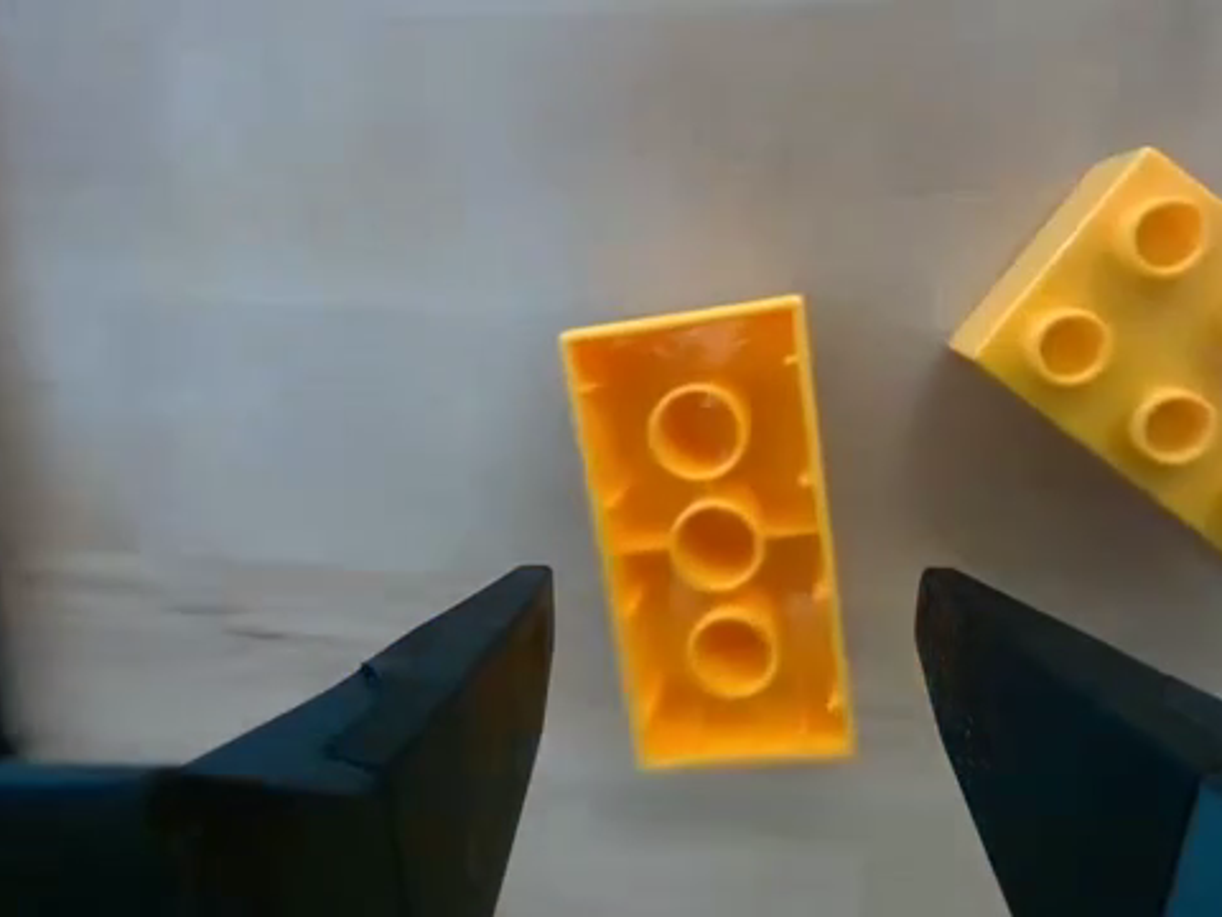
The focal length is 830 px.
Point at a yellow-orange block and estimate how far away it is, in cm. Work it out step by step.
Location: (688, 383)
Edges: (681, 313), (740, 760)
Apparent size = √((740 − 681)² + (760 − 313)²) = 451 px
Real size ≈ 6.4 cm
Distance = focal length × real size ÷ apparent size = 830 × 6.4 ÷ 451 = 11.8 cm
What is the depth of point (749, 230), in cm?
12.5
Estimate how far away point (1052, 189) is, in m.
0.118
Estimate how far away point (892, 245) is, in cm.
12.3
